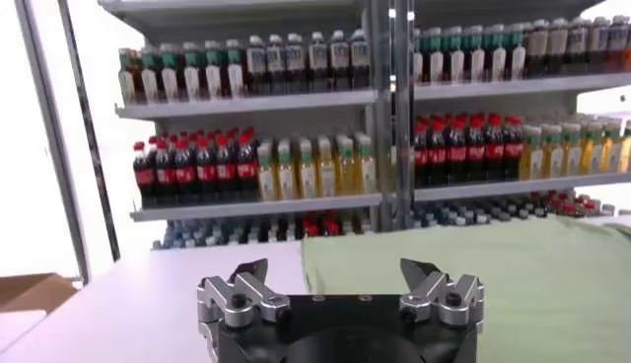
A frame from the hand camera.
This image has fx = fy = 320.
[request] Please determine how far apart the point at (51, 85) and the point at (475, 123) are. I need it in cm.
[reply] 196 cm
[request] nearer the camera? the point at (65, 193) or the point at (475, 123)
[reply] the point at (475, 123)
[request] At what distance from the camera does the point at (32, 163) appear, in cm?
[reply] 170 cm
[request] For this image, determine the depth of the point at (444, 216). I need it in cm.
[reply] 130 cm
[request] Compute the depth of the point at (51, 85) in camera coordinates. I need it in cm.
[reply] 159 cm
